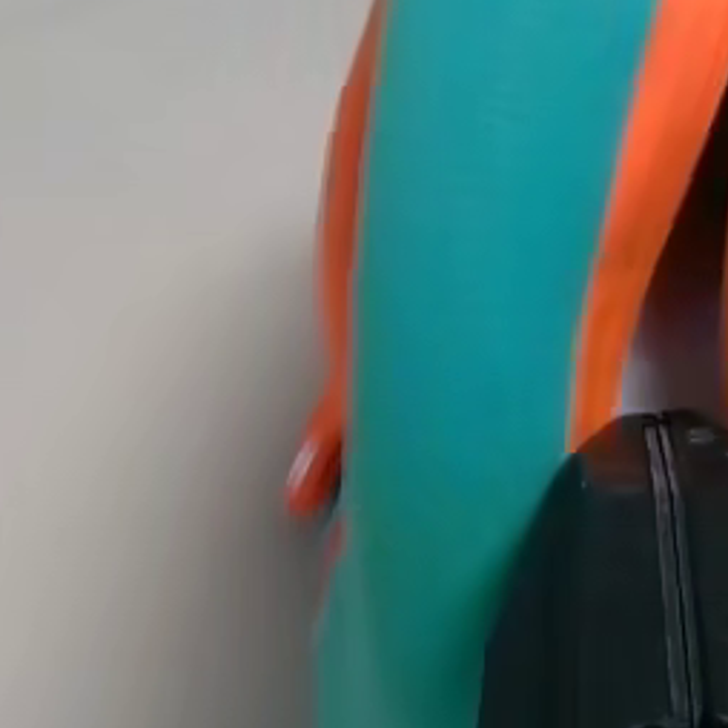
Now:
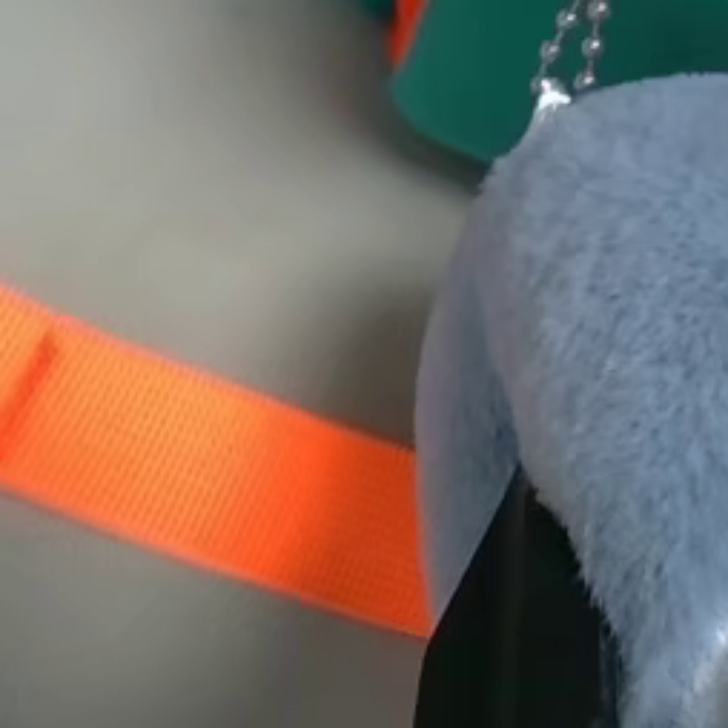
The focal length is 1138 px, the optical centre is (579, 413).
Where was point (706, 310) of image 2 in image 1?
out of view
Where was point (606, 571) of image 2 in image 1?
moved
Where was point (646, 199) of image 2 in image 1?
out of view
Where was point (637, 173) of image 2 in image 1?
out of view
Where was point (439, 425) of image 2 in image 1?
moved
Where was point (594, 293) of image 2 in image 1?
out of view
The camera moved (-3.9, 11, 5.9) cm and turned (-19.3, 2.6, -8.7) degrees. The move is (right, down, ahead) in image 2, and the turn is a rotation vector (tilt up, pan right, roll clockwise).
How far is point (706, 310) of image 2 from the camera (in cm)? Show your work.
In image 1: out of view, so can't triangulate
Depth ≈ 10.4 cm
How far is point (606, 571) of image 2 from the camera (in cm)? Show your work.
In image 1: it moved, so can't triangulate
Depth ≈ 9.3 cm
